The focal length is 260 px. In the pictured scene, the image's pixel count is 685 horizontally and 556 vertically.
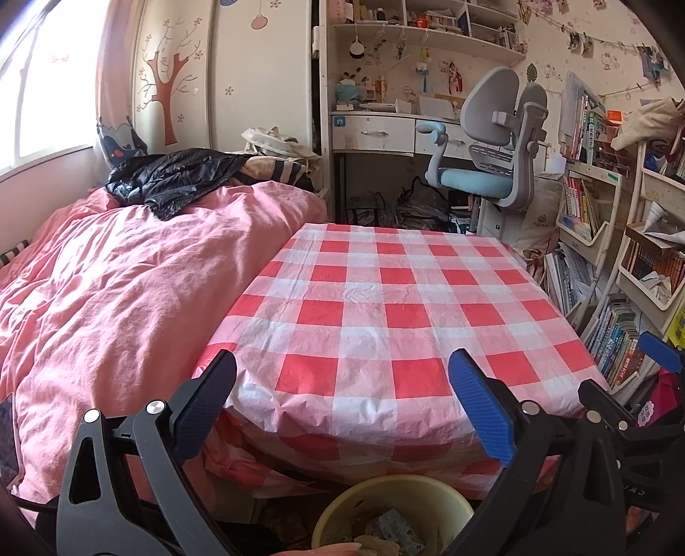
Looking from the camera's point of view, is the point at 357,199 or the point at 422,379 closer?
the point at 422,379

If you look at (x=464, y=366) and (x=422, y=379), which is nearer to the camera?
(x=464, y=366)

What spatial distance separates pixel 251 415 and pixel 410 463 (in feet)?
0.596

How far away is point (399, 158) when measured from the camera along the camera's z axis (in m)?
1.649

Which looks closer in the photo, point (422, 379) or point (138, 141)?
point (422, 379)

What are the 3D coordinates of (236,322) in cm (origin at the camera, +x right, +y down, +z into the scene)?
(-13.0, 5.5, 30.9)

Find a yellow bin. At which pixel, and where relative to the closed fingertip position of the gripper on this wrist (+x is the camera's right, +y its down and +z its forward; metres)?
[397,498], offset (0.096, 0.338, 0.192)

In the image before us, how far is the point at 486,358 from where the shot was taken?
0.257 metres

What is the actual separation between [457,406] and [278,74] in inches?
56.58

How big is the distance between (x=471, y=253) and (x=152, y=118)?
1.778 meters

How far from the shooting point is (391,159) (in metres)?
1.659

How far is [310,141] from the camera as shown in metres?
1.162

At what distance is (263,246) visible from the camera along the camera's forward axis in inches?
19.41

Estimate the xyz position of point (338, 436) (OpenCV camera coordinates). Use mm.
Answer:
(-3, 142, 207)

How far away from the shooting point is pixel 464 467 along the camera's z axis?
0.263 m

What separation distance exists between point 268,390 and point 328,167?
113.9 cm

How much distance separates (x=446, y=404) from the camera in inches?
8.23

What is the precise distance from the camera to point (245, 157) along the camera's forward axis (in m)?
0.816
